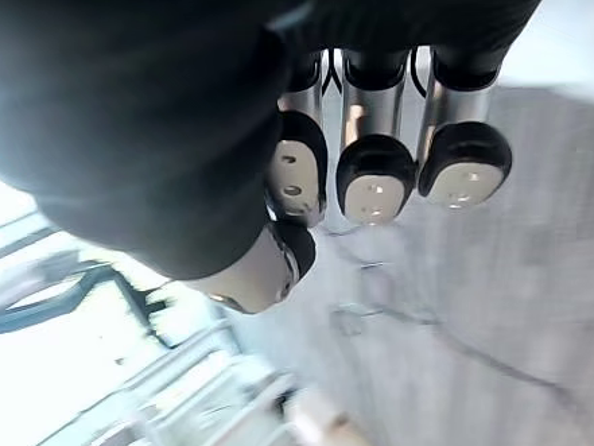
The spot at pixel <225, 197> appears at a camera distance of 0.077m.
The estimated depth of the spot at pixel <193, 99> from the camera is 0.058m.
From the lens, the spot at pixel <492, 363> is about 0.919m away.
Taking depth into account, the spot at pixel <224, 166> and the spot at pixel <501, 41> are 0.060m apart.
As far as I can tell, the spot at pixel <581, 279> is 0.685m from the camera.
The distance between the lens and the spot at pixel <224, 166> is 0.072m.
The straight-line distance between the spot at pixel <492, 363> and the spot at pixel <292, 210> is 0.969m.
